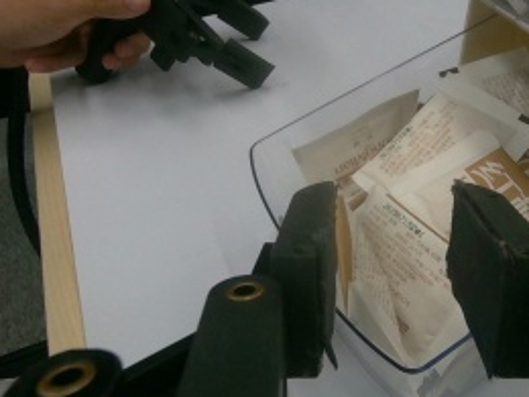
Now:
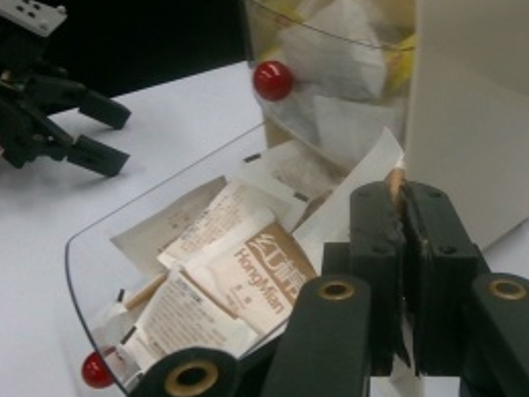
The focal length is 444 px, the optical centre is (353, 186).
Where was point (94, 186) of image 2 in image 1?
[238, 97]
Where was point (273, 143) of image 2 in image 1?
[471, 57]
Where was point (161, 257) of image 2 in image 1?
[356, 177]
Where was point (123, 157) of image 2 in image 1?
[268, 68]
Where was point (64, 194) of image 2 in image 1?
[207, 103]
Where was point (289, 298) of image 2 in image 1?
out of view
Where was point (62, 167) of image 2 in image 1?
[204, 75]
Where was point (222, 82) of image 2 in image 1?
out of view
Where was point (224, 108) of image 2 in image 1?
[365, 26]
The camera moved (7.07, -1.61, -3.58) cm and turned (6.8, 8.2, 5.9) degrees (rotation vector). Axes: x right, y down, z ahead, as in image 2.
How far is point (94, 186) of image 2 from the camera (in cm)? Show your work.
Match in image 1: (238, 97)
Lens distortion: small
Without the rotation = (238, 97) rotated by (-6.8, -8.2, -5.9) degrees = (163, 164)
Shift in x = 163 - 94 = 69 px
Pixels from centre = 163 - 353 = -190 px
Depth = (focal length × move right - pixels from centre × move ahead) / shift = (444 × 7.07 - (-190) × (-3.58)) / 69 = (3139.08 - 680.2) / 69 = 2458.88 / 69 = 35.6 cm
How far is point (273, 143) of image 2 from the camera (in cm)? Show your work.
Match in image 1: (471, 57)
Lens distortion: small
Without the rotation = (471, 57) rotated by (-6.8, -8.2, -5.9) degrees = (392, 107)
Shift in x = 392 - 273 = 119 px
Pixels from centre = 392 - 353 = 39 px
Depth = (focal length × move right - pixels from centre × move ahead) / shift = (444 × 7.07 - 39 × (-3.58)) / 119 = (3139.08 - (-139.62)) / 119 = 3278.7 / 119 = 27.6 cm
